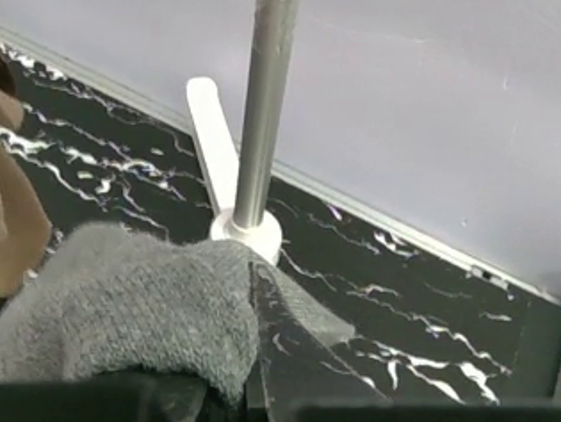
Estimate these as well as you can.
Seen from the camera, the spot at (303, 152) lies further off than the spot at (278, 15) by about 0.306 metres.
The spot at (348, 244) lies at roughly 0.599 metres from the camera.
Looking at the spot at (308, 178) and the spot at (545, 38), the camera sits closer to the spot at (545, 38).
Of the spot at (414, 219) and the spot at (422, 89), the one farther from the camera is the spot at (414, 219).
